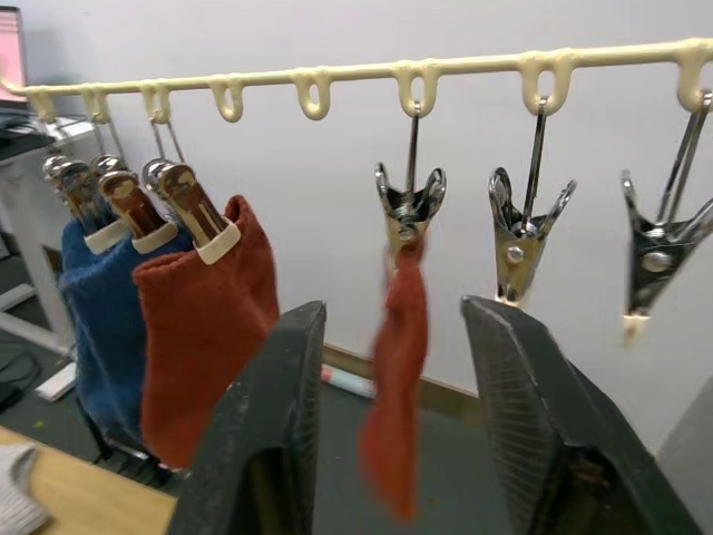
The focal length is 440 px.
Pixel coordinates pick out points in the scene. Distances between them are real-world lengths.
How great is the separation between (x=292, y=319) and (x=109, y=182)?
0.182 m

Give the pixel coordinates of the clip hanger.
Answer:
(357, 73)

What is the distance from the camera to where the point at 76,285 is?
23.7cm

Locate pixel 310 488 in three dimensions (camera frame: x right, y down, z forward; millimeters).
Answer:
(-8, 36, 70)

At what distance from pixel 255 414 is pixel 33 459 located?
1.394 ft

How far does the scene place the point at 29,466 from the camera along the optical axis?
1.183 feet

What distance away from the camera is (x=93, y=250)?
0.808 ft

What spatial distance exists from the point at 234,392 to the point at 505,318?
0.051 m

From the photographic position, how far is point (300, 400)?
2.62 inches

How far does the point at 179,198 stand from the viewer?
206 mm

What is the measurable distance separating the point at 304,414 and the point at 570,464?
39mm

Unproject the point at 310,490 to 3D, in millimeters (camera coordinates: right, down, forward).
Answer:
(-8, 37, 70)

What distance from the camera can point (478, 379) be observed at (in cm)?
9.6

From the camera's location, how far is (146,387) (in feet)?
0.760

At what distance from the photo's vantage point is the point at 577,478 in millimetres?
62
